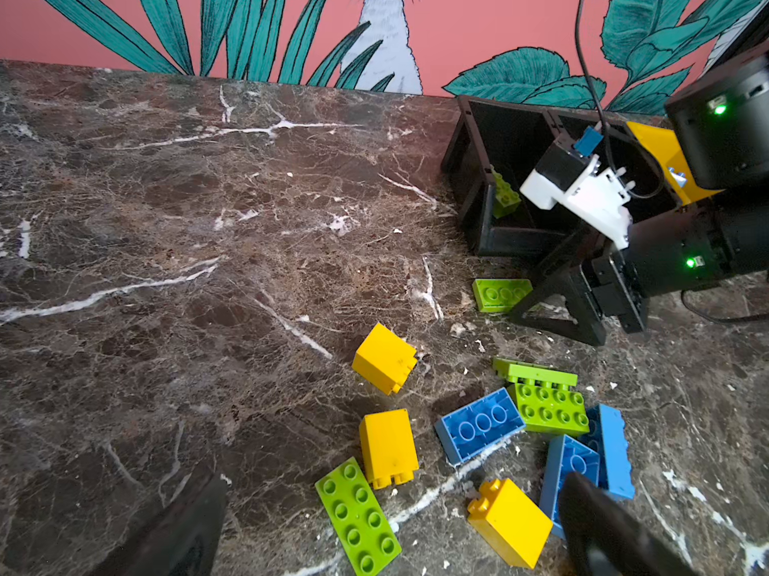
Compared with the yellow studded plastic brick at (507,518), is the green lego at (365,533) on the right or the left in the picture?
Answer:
left
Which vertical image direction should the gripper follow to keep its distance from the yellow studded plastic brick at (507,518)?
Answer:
up
